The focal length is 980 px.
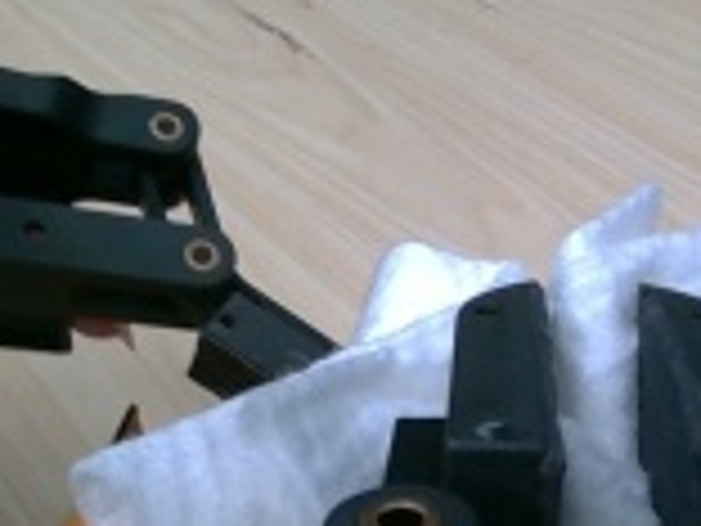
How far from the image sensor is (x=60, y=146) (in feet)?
0.51

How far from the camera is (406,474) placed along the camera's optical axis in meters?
0.08

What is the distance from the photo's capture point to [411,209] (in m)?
0.33

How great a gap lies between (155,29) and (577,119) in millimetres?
189

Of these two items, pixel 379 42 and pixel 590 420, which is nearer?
pixel 590 420

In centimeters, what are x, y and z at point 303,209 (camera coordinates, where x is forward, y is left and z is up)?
(33.3, 1.4, 1.8)

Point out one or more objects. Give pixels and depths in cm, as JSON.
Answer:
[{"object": "white wipe", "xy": [280, 429], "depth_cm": 10.3}]

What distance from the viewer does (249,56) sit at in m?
0.41

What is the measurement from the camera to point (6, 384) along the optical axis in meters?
0.29

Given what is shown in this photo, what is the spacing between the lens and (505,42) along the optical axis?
1.315 feet

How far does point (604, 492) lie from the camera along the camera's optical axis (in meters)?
0.09

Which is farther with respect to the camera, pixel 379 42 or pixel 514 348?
pixel 379 42

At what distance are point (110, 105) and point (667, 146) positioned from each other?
0.23 m

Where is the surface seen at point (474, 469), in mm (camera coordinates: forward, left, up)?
(71, -9, -15)

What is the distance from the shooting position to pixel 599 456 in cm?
9.0

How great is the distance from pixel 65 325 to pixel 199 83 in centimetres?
23.7

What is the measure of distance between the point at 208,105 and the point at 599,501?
0.32 meters

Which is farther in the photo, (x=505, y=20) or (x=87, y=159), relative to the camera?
(x=505, y=20)
